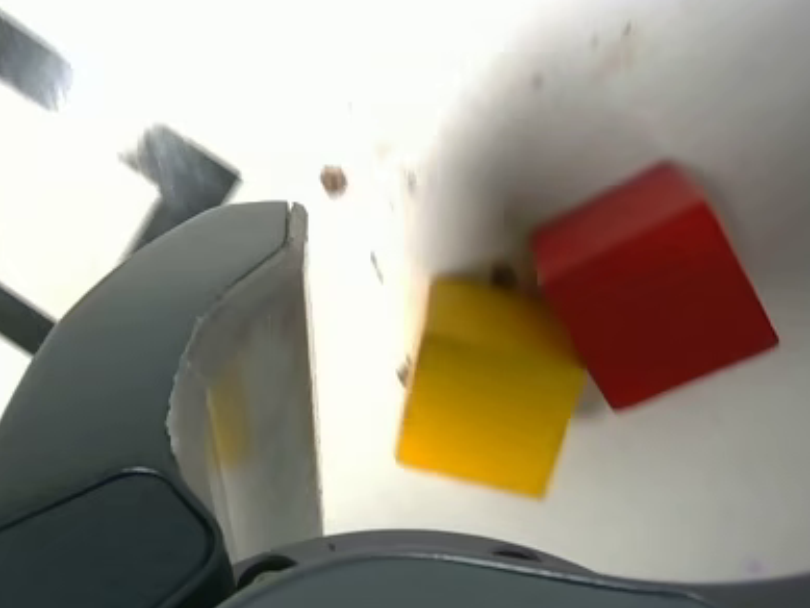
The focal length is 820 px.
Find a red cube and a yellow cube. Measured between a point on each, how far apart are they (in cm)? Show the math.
Red cube: pixel (652, 296), depth ≈ 18.5 cm
Yellow cube: pixel (496, 380), depth ≈ 20.4 cm
Offset in the image plane ≈ 3.8 cm
Depth offset = 20.4 − 18.5 = 1.9 cm
Distance = √(offset in the image plane² + depth offset²) = √(3.8² + 1.9²) = 4.2 cm
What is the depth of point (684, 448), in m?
0.24
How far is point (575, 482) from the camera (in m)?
0.25
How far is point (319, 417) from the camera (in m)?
0.26
